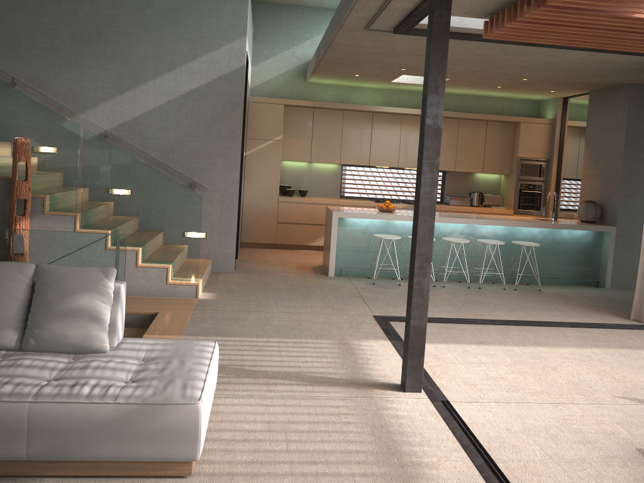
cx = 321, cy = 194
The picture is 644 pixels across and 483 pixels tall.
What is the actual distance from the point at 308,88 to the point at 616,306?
5998mm

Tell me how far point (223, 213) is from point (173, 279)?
4.98 ft

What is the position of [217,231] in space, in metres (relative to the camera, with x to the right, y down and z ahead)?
(-1.40, 0.48, 7.41)

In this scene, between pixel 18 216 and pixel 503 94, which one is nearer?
pixel 18 216

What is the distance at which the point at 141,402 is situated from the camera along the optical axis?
263 cm

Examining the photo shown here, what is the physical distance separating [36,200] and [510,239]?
20.2 feet

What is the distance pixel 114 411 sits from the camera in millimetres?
2611

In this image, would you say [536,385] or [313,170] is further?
[313,170]

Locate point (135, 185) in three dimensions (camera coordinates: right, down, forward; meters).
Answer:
(-2.00, -0.10, 5.96)

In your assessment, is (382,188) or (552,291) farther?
(382,188)

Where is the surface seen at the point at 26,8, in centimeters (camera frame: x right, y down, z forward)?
(-371, -233, 696)

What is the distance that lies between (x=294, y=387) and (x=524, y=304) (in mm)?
3912

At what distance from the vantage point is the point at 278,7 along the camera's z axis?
32.4ft

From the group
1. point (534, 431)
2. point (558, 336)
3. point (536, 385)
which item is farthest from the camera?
point (558, 336)

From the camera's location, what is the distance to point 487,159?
33.1 feet

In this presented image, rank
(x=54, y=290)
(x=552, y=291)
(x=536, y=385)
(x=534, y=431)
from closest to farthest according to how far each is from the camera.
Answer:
(x=54, y=290)
(x=534, y=431)
(x=536, y=385)
(x=552, y=291)

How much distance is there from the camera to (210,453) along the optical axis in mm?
2955

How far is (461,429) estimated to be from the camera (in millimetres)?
3434

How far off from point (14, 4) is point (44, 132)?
7.41 feet

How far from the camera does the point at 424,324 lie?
12.7 ft

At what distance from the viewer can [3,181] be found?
574 cm

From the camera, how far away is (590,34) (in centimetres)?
455

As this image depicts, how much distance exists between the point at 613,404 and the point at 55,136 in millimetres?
5642
